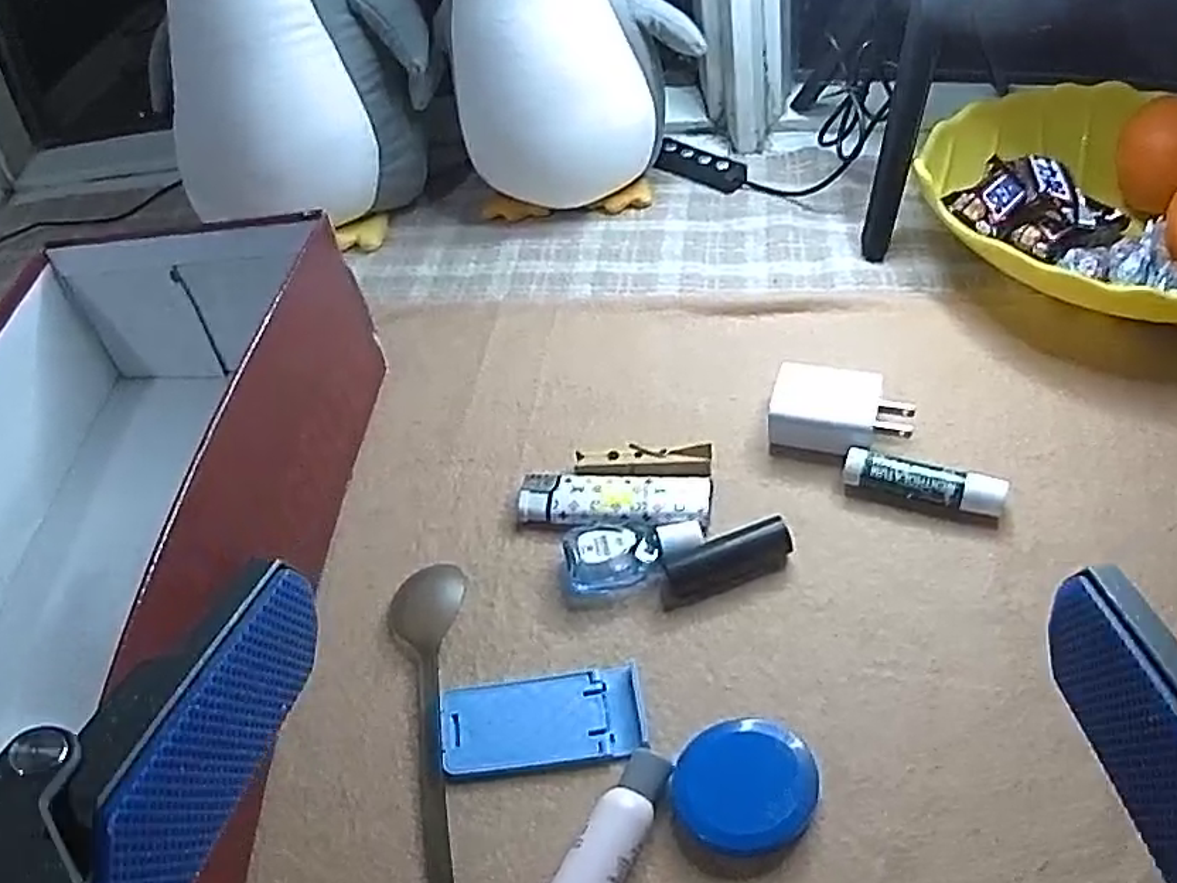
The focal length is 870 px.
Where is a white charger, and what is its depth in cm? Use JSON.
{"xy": [825, 412], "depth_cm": 37.5}
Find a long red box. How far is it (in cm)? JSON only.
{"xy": [280, 437], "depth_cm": 32.3}
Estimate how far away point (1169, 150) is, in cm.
45.3
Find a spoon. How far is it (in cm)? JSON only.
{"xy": [432, 735], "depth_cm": 29.4}
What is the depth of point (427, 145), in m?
0.551
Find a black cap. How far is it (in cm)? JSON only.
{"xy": [726, 561], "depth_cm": 33.4}
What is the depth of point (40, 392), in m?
0.377
